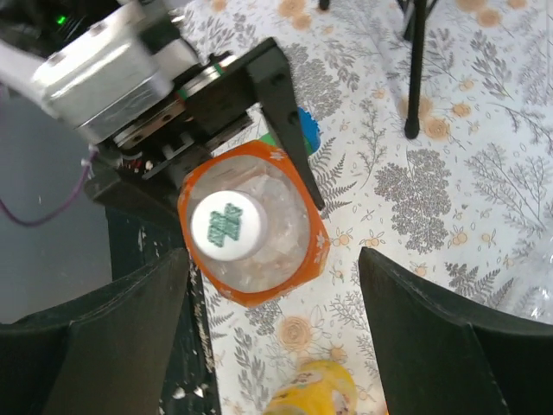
(1) How broad is the white cap at (229, 220)?
(a) 2cm (b) 3cm
Solution: b
(2) How far does the bottle at (256, 238) lie from the point of view of this shot?
(a) 6cm (b) 14cm
Solution: b
